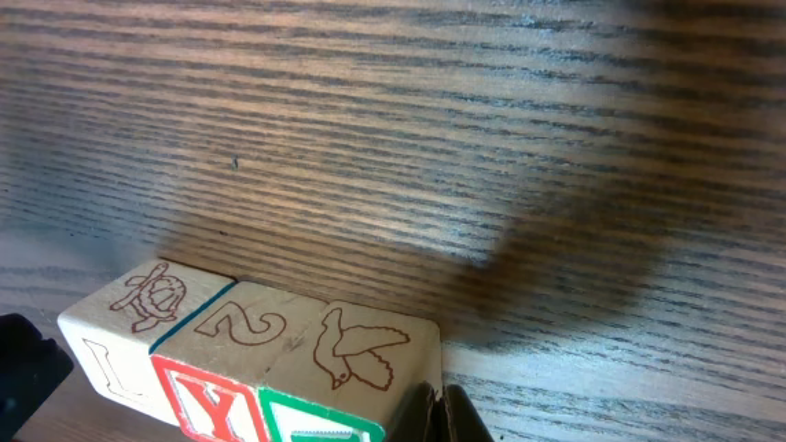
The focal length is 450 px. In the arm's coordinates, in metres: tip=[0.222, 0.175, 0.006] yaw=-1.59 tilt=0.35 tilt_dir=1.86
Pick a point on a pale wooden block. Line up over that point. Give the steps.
Pale wooden block: at (337, 383)
Spot straight below the gripper: (457, 356)
Gap right in the image ~ -0.018 m
Gap up in the image ~ 0.008 m (measured in the arm's xy plane; from this camera angle, the point appears below the landing spot)
Image right, in the arm's axes = (cos(yaw), sin(yaw)) = (cos(-1.59), sin(-1.59)) = (-0.019, -1.000)
Image up, in the arm's axes = (-sin(yaw), cos(yaw)) = (1.000, -0.019)
Move = gap right * image right + gap up * image up = -0.018 * (-0.019, -1.000) + 0.008 * (1.000, -0.019) = (0.008, 0.018) m
Goal = tip + move = (0.222, 0.175) + (0.008, 0.018) = (0.230, 0.193) m
Length of the move = sqrt(0.008**2 + 0.018**2) = 0.01970 m
Lined up to begin with (within 0.02 m)? 0.01970 < 0.02, so yes
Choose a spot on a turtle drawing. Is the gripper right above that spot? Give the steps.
Turtle drawing: at (157, 294)
Spot straight below the gripper: (457, 356)
Gap right in the image ~ -0.077 m
Gap up in the image ~ 0.009 m
Image right, in the arm's axes = (cos(yaw), sin(yaw)) = (cos(-1.59), sin(-1.59)) = (-0.019, -1.000)
Image up, in the arm's axes = (-sin(yaw), cos(yaw)) = (1.000, -0.019)
Move = gap right * image right + gap up * image up = -0.077 * (-0.019, -1.000) + 0.009 * (1.000, -0.019) = (0.010, 0.077) m
Goal = tip + move = (0.222, 0.175) + (0.010, 0.077) = (0.232, 0.252) m
Length of the move = sqrt(0.010**2 + 0.077**2) = 0.078 m
Lined up (within 0.02 m)? 0.078 >= 0.02, so no
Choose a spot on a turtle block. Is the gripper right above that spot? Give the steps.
Turtle block: at (117, 321)
Spot straight below the gripper: (457, 356)
Gap right in the image ~ -0.078 m
Gap up in the image ~ 0.009 m
Image right, in the arm's axes = (cos(yaw), sin(yaw)) = (cos(-1.59), sin(-1.59)) = (-0.019, -1.000)
Image up, in the arm's axes = (-sin(yaw), cos(yaw)) = (1.000, -0.019)
Move = gap right * image right + gap up * image up = -0.078 * (-0.019, -1.000) + 0.009 * (1.000, -0.019) = (0.010, 0.078) m
Goal = tip + move = (0.222, 0.175) + (0.010, 0.078) = (0.232, 0.253) m
Length of the move = sqrt(0.010**2 + 0.078**2) = 0.079 m
Lined up (within 0.02 m)? 0.079 >= 0.02, so no
